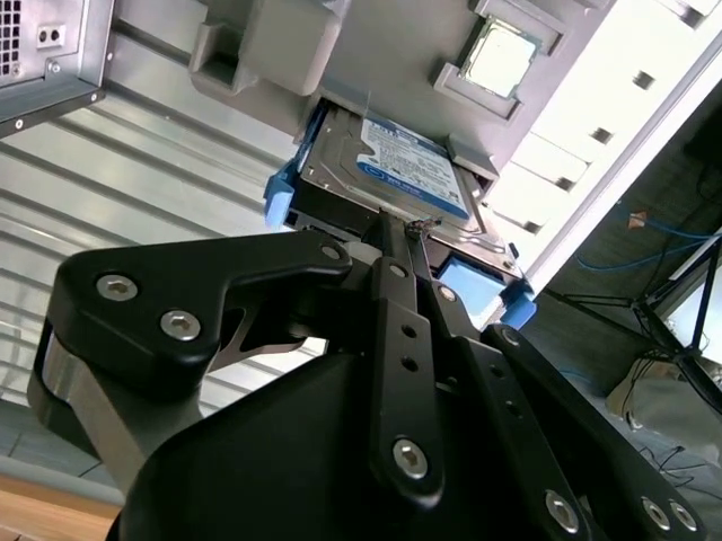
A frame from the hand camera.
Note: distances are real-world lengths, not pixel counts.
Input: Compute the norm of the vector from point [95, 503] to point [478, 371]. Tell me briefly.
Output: Close to 0.970 m.
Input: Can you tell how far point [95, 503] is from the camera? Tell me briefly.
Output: 0.807 m, roughly.
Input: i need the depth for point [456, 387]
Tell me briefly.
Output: Close to 0.095 m.
